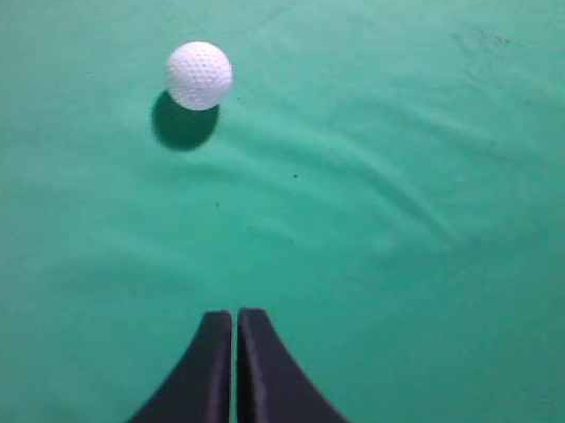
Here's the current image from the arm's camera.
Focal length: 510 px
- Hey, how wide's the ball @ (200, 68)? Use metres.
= 0.036
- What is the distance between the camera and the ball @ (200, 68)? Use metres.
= 0.285
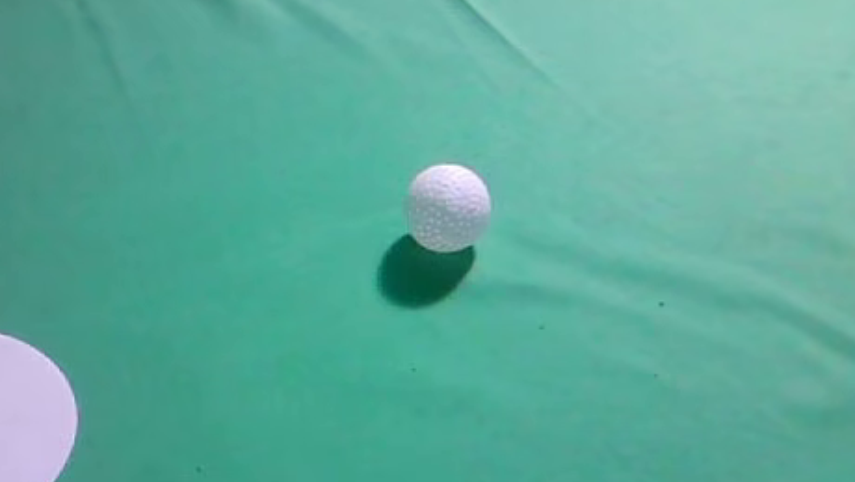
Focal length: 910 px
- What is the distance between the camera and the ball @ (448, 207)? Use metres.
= 0.397
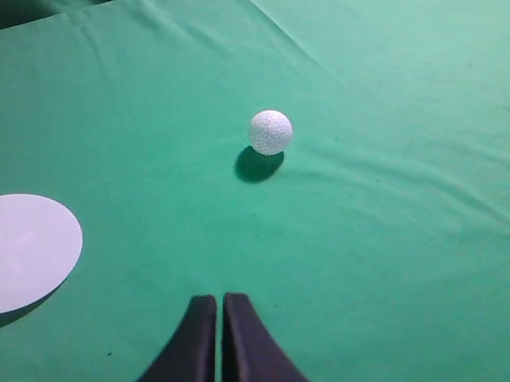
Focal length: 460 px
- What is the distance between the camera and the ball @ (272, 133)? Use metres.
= 0.394
